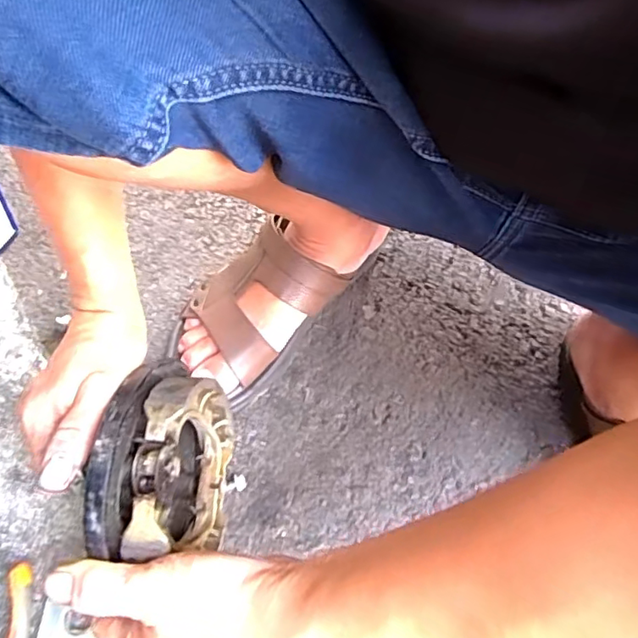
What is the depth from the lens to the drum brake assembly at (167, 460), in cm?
36.8
